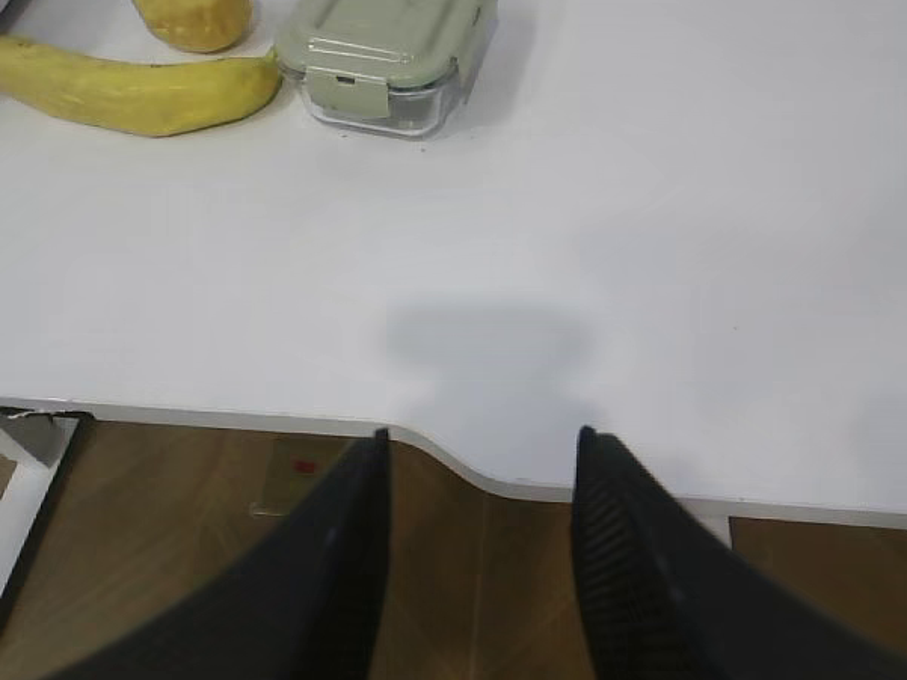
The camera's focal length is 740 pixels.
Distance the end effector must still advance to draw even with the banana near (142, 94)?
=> 343 mm.
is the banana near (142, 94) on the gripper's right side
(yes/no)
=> No.
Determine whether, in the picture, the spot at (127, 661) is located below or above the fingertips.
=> Below.
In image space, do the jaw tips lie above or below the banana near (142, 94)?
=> Below.
